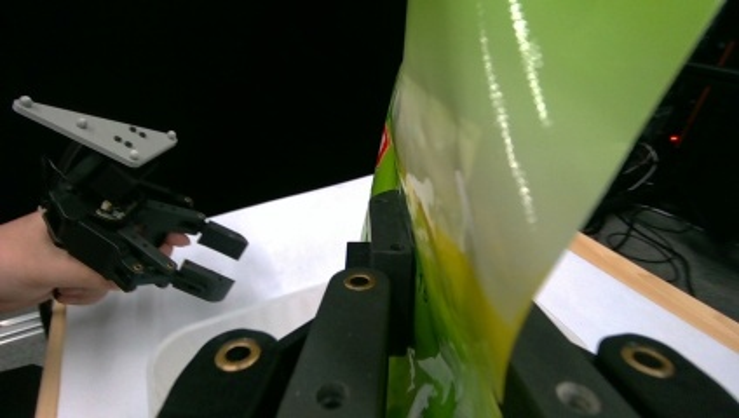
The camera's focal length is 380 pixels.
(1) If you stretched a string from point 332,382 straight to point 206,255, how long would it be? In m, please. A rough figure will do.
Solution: 0.42m or so.
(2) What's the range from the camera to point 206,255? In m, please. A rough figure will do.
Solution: Roughly 0.43m.
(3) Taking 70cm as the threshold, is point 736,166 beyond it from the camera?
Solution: yes
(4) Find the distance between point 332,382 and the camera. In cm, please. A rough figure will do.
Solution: Depth: 5cm.
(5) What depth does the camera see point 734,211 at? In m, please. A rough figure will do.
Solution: Estimated at 1.38m.
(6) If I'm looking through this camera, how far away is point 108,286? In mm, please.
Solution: It's roughly 281mm from the lens.
